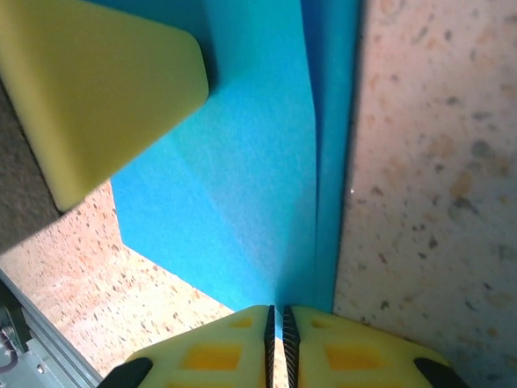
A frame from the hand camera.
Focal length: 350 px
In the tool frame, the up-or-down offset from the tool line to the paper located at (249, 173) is 4 cm up.
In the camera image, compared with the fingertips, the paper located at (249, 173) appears higher.
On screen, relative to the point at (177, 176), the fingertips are lower.
